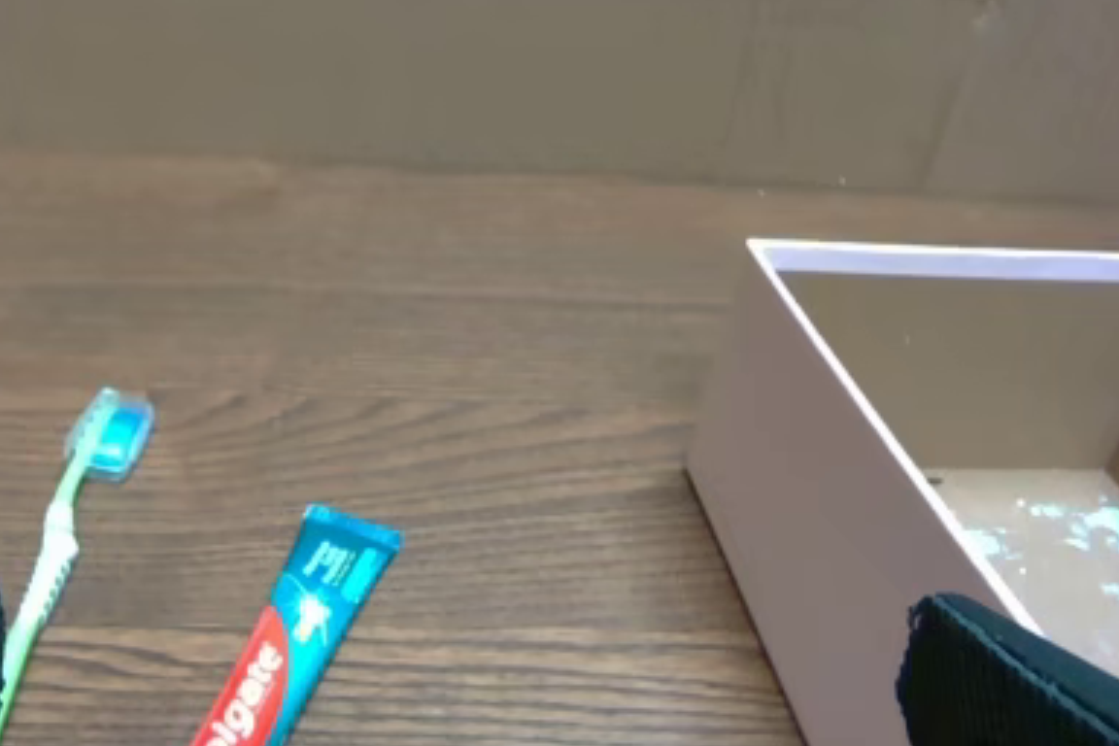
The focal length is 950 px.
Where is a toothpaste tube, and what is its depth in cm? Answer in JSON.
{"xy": [345, 549], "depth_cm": 31.5}
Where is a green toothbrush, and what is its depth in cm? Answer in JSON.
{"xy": [112, 426], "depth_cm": 35.8}
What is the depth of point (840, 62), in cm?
59.4
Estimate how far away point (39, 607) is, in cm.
28.8
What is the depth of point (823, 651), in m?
0.262
